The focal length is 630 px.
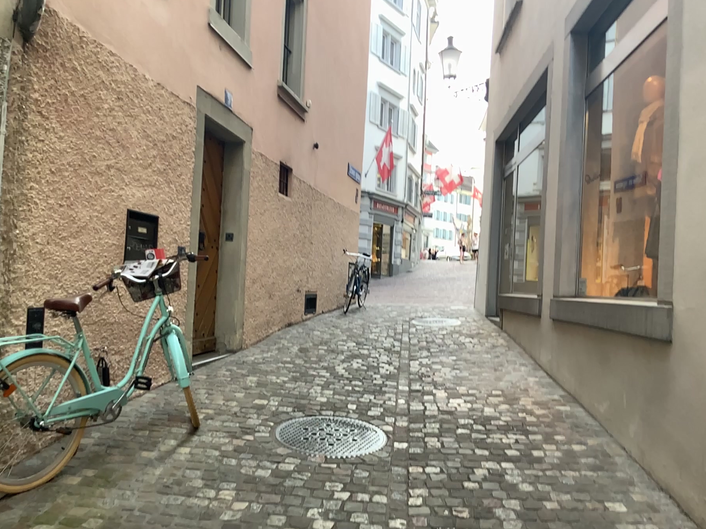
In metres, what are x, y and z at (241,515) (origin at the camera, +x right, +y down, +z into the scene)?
(-0.49, 1.10, 2.74)

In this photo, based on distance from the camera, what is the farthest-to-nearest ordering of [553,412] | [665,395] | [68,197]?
1. [553,412]
2. [68,197]
3. [665,395]

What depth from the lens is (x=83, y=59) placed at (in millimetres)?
3577

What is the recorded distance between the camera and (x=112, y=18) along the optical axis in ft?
12.7

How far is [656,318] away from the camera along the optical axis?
3.30m

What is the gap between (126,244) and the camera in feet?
13.4

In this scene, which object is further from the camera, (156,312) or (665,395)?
(156,312)

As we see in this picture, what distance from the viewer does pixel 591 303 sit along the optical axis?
4.39 m

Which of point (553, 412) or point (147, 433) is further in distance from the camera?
point (553, 412)

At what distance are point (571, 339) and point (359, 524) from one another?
285 cm

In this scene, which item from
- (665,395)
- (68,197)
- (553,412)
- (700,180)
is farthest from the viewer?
(553,412)

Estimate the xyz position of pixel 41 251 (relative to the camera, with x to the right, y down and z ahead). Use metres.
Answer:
(-1.64, -0.07, 3.32)

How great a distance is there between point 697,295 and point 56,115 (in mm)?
3358

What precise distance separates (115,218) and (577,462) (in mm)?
3138

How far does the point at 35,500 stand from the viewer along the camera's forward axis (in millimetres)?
2736

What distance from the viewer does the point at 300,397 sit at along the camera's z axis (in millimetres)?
4628

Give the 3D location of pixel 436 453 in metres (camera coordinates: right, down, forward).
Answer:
(0.48, 1.10, 3.61)

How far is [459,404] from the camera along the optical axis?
4.63m

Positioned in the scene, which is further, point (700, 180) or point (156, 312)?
point (156, 312)

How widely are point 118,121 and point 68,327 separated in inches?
55.0

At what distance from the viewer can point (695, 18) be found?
3109 millimetres

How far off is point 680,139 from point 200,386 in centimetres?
366

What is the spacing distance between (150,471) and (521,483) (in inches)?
74.2
